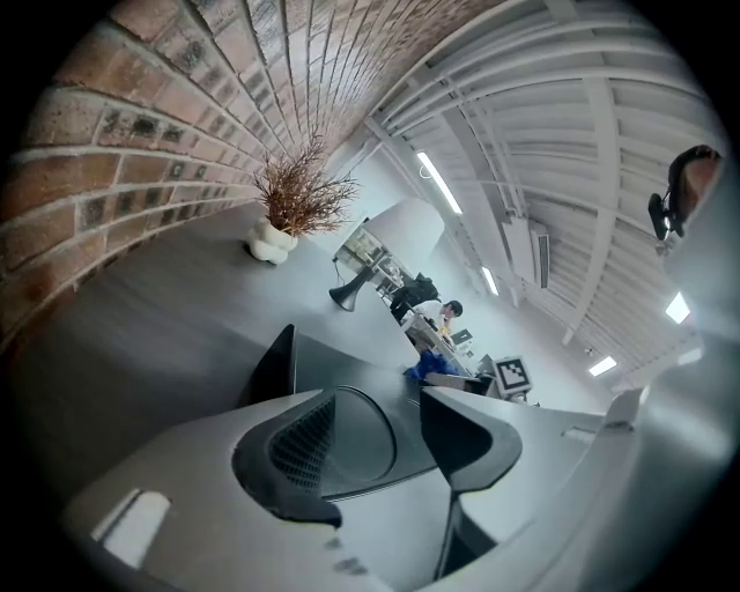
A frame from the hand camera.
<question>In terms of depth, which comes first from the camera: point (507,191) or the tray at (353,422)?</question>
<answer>The tray at (353,422)</answer>
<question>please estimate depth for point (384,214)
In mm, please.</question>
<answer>430 millimetres</answer>
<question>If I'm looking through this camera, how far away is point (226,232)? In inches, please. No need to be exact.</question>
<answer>12 inches</answer>
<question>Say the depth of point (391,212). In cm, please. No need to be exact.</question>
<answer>42 centimetres</answer>
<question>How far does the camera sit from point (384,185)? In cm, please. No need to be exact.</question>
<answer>304 centimetres</answer>
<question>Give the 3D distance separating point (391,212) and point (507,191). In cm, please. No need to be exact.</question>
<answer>241 centimetres</answer>
